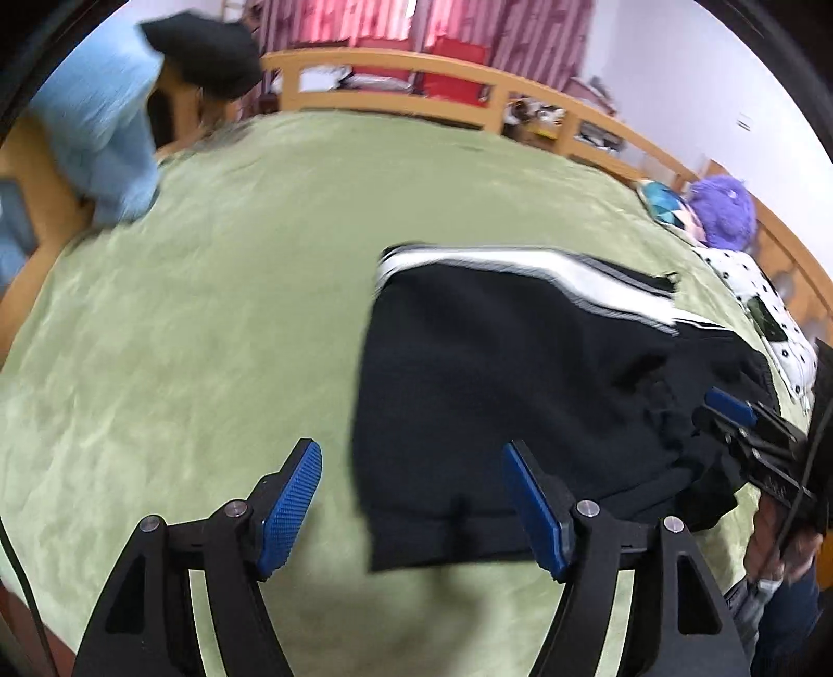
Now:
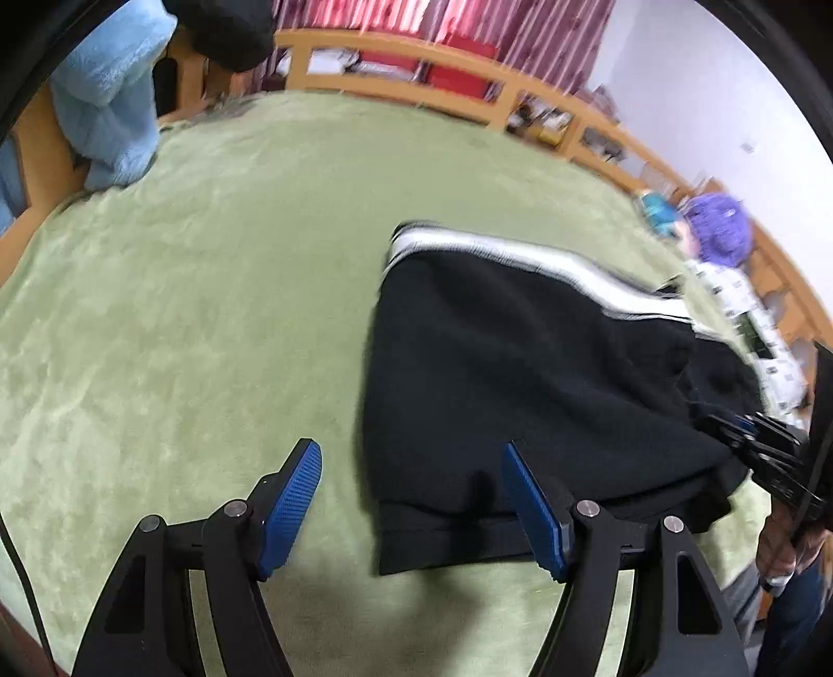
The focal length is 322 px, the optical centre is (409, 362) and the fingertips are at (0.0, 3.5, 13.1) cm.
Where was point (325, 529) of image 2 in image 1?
[325, 533]
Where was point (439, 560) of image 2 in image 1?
[425, 560]
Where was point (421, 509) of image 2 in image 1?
[412, 512]
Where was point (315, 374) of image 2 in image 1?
[314, 395]
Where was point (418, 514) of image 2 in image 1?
[409, 516]
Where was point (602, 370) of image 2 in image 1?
[591, 368]
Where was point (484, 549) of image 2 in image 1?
[467, 550]
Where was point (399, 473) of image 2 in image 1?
[391, 479]
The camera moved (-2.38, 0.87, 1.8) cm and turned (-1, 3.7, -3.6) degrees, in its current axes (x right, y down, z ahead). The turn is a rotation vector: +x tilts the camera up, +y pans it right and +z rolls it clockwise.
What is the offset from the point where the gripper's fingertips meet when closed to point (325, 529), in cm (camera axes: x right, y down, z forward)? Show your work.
Same point in image 1: (325, 533)
Lens distortion: too large to triangulate
Depth by eye ≈ 14.9 cm
Right of the camera ≈ -4.5 cm
Down from the camera ≈ 8.8 cm
Offset = (right, down, depth) - fingertips = (-4.5, 8.8, 14.9) - (0.0, 3.5, 13.1) = (-4.5, 5.3, 1.8) cm
Between the fingers? no
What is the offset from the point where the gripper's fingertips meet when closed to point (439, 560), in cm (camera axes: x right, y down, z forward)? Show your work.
Same point in image 1: (425, 560)
Lens distortion: too large to triangulate
Depth by eye ≈ 13.6 cm
Right of the camera ≈ 1.4 cm
Down from the camera ≈ 9.7 cm
Offset = (right, down, depth) - fingertips = (1.4, 9.7, 13.6) - (0.0, 3.5, 13.1) = (1.4, 6.2, 0.5) cm
Between the fingers? no
